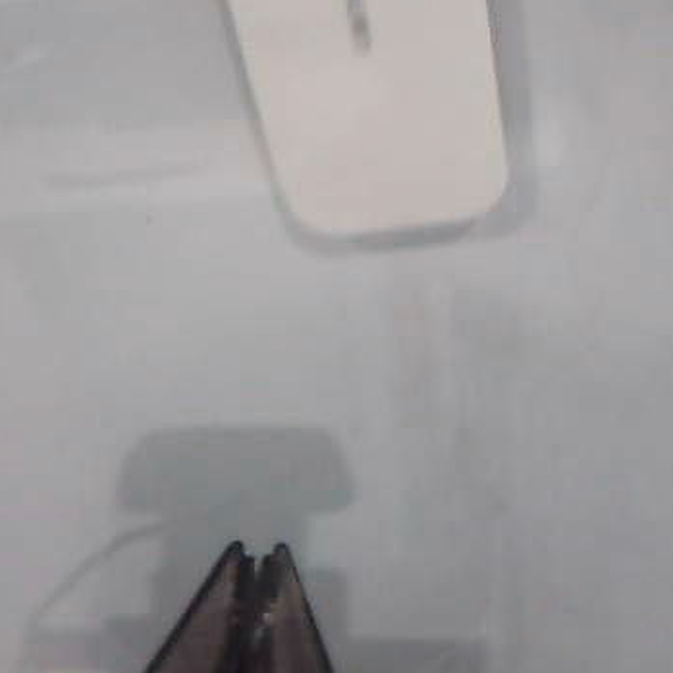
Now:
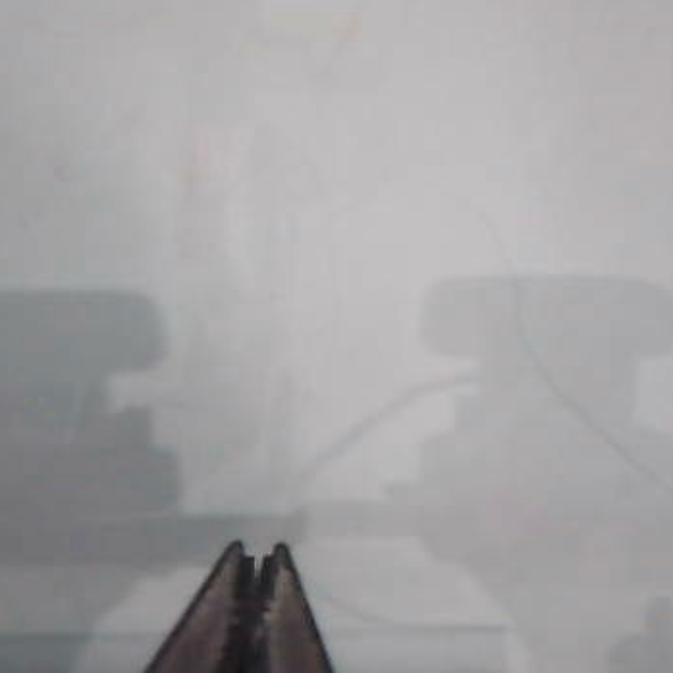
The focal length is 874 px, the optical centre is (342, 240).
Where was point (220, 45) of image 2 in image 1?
[486, 332]
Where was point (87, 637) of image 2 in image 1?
out of view
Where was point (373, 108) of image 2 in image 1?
[618, 372]
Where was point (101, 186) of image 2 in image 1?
[395, 447]
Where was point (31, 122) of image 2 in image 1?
[340, 401]
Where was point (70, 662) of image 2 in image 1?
out of view
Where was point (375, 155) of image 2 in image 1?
[623, 409]
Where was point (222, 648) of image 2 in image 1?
on the gripper
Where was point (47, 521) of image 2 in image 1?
out of view
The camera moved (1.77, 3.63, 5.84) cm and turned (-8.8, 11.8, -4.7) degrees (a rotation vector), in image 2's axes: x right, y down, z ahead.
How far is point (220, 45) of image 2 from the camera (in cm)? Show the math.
Same point in image 1: (486, 332)
Lens distortion: small
Corrected for the turn = (486, 332) rotated by (8.8, -11.8, 4.7) degrees = (302, 201)
Disparity in y = 201 - 45 = 156 px
Pixels from centre = 201 - 240 = -39 px
Depth = (focal length * move down - pixels from centre * move ahead) / disparity = (874 * 3.63 - (-39) * 5.84) / 156 = (3172.62 - (-227.76)) / 156 = 3400.38 / 156 = 21.8 cm
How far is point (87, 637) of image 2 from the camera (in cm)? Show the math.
Same point in image 1: out of view, so can't triangulate
Depth ≈ 26.3 cm
